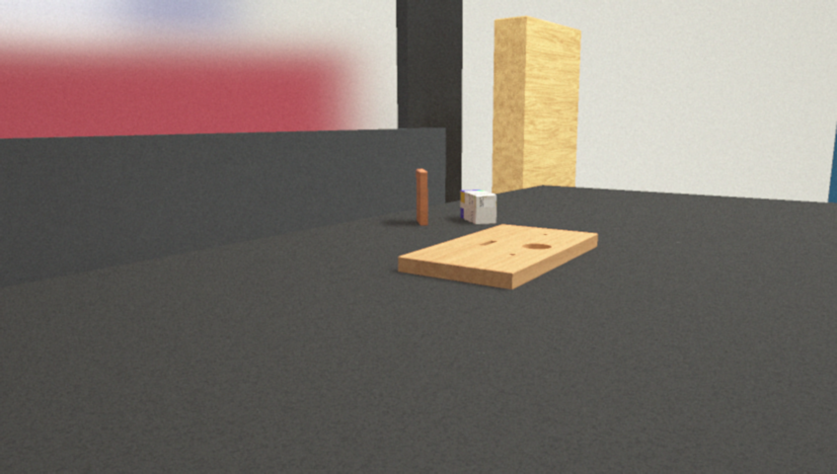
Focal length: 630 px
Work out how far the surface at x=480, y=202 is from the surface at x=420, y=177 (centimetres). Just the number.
8.0

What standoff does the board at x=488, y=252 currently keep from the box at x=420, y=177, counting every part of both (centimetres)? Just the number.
10.9

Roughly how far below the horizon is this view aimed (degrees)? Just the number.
11

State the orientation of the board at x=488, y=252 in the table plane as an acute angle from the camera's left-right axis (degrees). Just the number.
56

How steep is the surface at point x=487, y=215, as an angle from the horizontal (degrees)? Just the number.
90

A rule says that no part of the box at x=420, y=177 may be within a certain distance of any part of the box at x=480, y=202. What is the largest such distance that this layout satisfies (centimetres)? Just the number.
5.3

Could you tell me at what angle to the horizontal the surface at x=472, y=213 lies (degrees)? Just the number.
90

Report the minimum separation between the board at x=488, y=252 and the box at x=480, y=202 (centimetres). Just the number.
8.0

